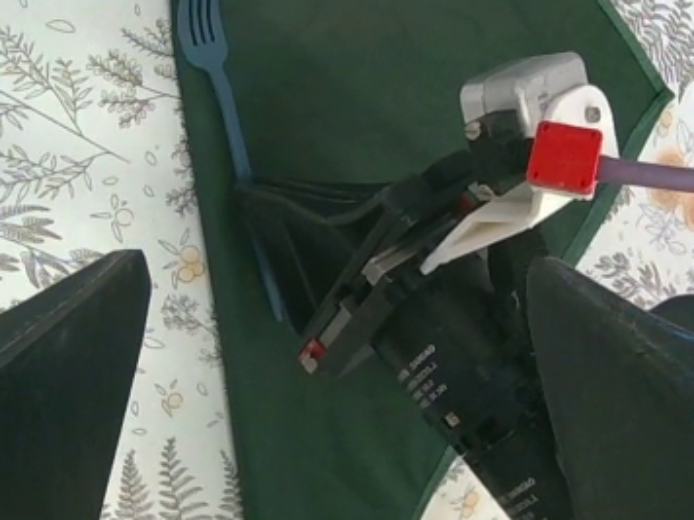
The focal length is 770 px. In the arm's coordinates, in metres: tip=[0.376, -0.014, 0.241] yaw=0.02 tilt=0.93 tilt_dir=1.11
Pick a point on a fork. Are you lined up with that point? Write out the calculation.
Fork: pixel (197, 20)
Spot straight below the gripper: (81, 186)
Offset right in the picture ≈ 0.052 m
Offset up in the picture ≈ 0.075 m
Picture right, in the arm's axes = (cos(yaw), sin(yaw)) = (cos(0.02), sin(0.02)) = (1.000, 0.020)
Picture up, in the arm's axes = (-sin(yaw), cos(yaw)) = (-0.020, 1.000)
Move = offset right × picture right + offset up × picture up = 0.052 × (1.000, 0.020) + 0.075 × (-0.020, 1.000) = (0.050, 0.076) m
Goal = tip + move = (0.376, -0.014) + (0.050, 0.076) = (0.426, 0.062) m
Distance to move = √(0.050² + 0.076²) = 0.091 m
Lined up (within 0.02 m)? 0.091 ≥ 0.02, so no
